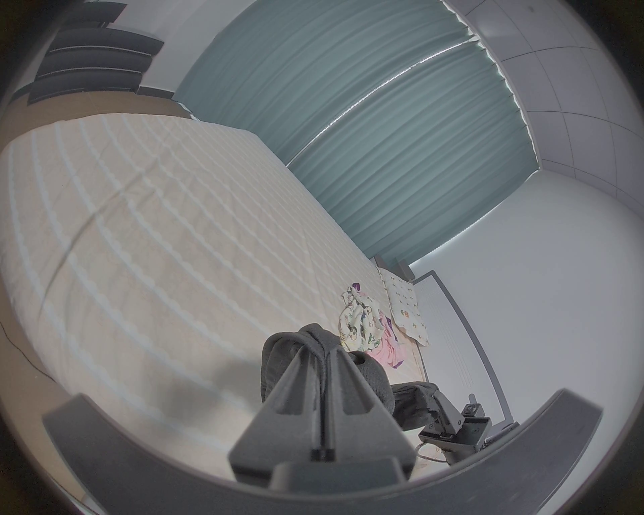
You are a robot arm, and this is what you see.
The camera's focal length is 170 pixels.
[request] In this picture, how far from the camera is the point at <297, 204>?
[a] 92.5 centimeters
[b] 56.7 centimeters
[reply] a
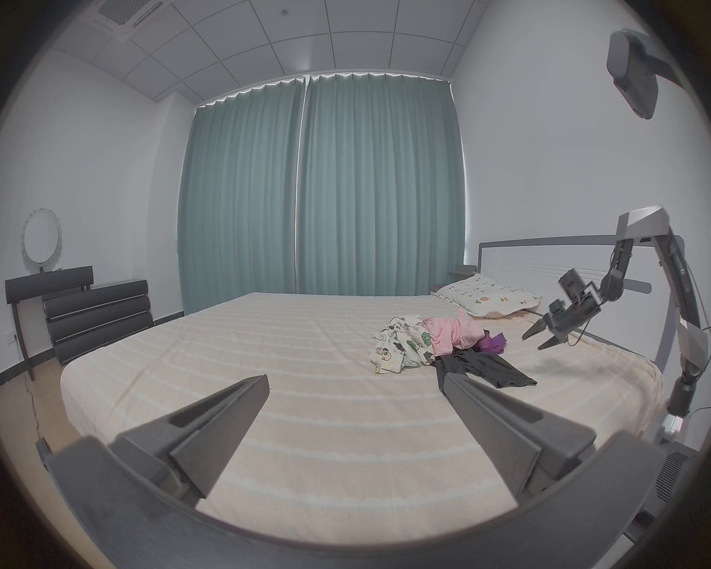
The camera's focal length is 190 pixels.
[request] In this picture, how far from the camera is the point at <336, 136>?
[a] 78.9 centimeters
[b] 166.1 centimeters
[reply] b
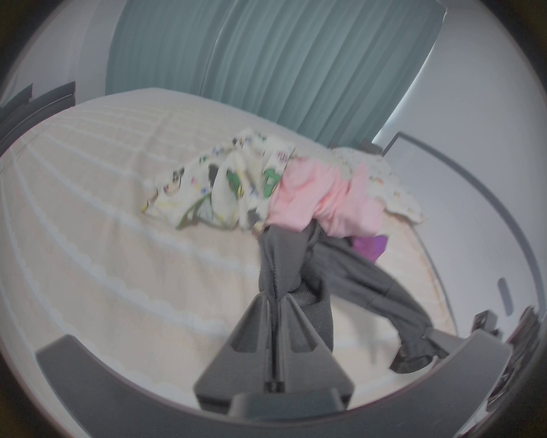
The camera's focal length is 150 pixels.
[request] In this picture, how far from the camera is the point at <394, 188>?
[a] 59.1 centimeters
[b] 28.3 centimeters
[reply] a
